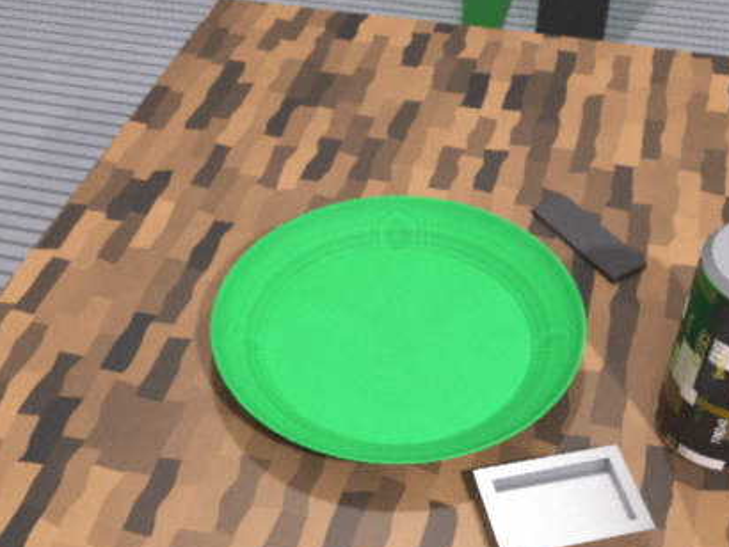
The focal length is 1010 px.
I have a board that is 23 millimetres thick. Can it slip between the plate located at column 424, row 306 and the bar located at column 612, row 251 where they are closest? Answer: Yes.
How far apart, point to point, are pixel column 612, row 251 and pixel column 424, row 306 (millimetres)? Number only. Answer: 128
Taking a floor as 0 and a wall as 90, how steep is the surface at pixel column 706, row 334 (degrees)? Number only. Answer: 90
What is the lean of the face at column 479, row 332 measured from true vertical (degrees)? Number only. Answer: 90
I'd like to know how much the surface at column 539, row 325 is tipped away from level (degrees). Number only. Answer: 34
